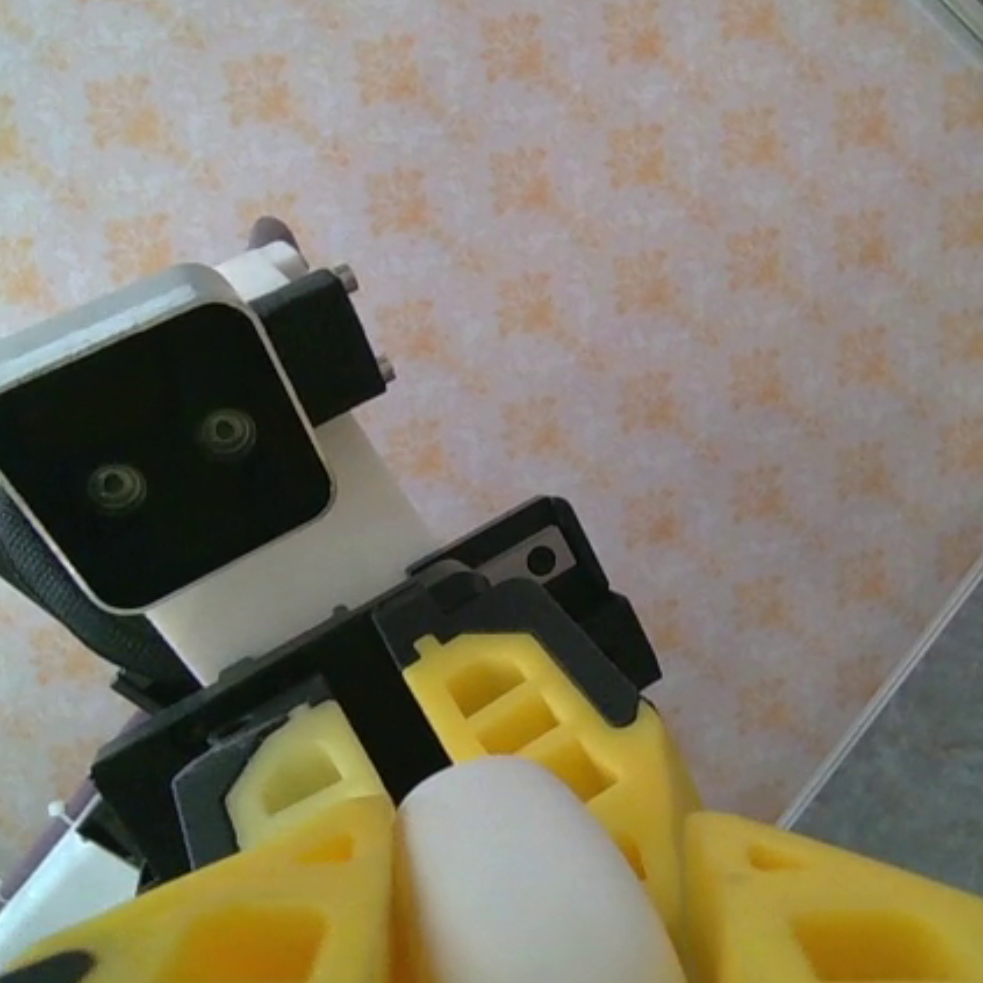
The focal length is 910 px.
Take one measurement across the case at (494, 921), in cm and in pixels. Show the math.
Physical size ≈ 2.1 cm
Edges: (407, 927), (655, 911)
Size in the image = √((655 − 407)² + (927 − 911)²) = 249 px
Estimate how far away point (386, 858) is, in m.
0.080
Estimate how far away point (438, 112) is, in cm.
67.3
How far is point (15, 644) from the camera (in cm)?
68.4
